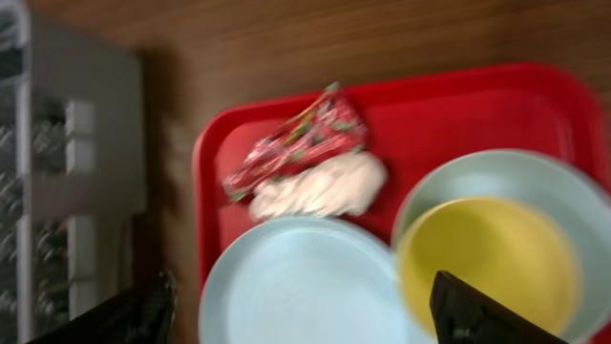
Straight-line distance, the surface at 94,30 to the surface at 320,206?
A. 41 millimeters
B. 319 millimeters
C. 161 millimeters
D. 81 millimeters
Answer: B.
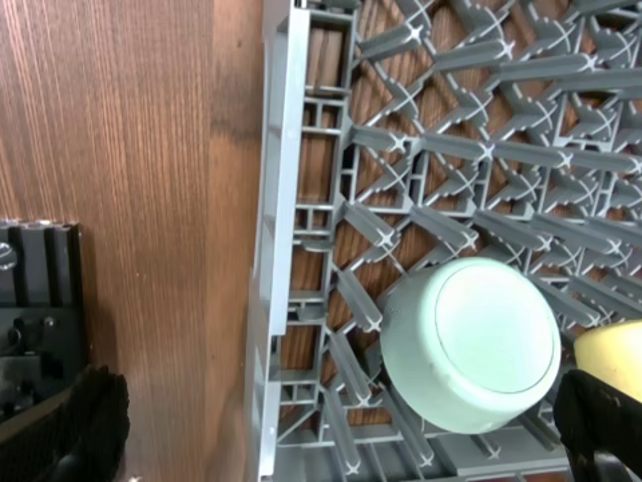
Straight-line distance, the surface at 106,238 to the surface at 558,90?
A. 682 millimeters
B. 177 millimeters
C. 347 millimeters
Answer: C.
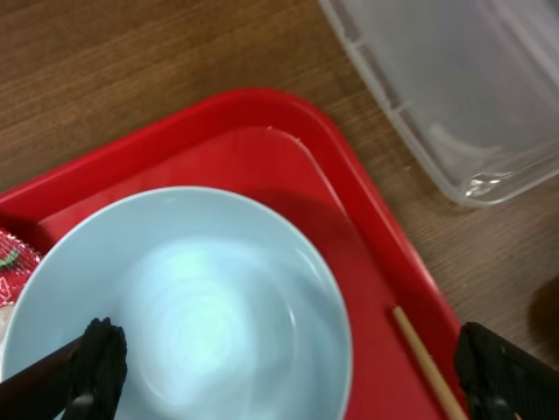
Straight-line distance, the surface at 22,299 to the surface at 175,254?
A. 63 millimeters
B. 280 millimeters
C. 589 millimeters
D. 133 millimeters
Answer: A.
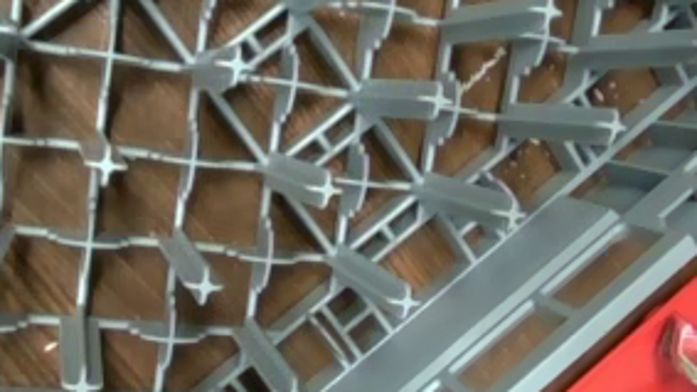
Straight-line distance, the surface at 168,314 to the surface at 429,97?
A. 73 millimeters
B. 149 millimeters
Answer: B.
